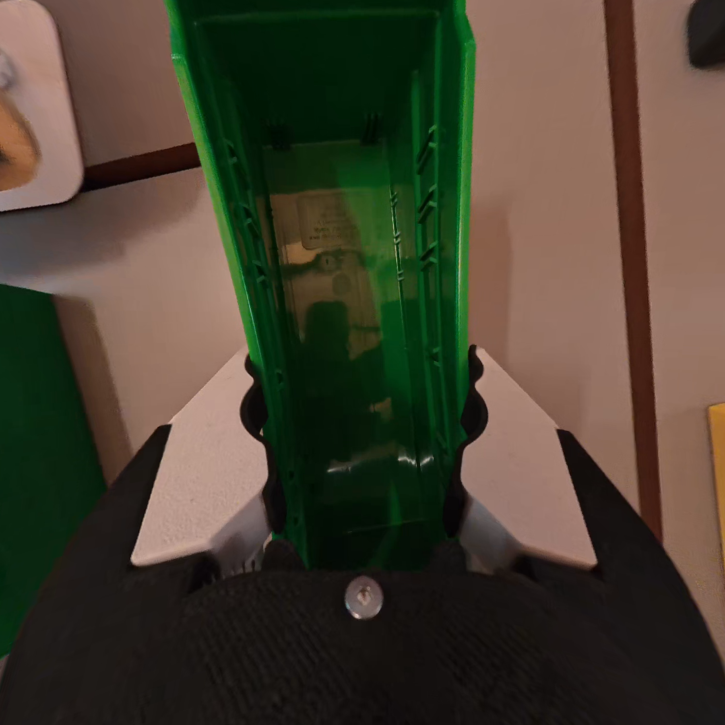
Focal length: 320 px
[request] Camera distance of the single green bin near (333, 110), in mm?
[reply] It's 179 mm away.
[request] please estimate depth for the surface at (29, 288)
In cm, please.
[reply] I'd say 32.3 cm.
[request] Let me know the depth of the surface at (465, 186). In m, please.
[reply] 0.121 m from the camera.
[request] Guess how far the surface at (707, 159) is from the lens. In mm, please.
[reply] Looks like 266 mm.
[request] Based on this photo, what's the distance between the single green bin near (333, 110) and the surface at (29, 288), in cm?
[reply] I'd say 34.9 cm.
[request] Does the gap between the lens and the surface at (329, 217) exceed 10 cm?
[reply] Yep.
